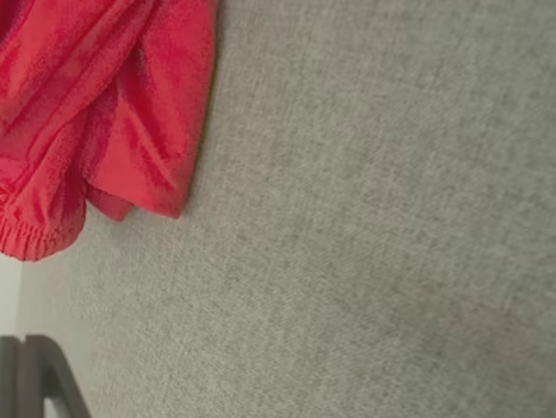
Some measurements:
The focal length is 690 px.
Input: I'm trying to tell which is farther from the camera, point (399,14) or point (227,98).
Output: Point (227,98)
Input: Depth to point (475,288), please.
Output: 14.3cm
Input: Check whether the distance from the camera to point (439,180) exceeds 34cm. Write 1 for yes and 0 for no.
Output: 0
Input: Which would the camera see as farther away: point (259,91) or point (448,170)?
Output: Point (259,91)
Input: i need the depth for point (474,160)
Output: 14.6cm
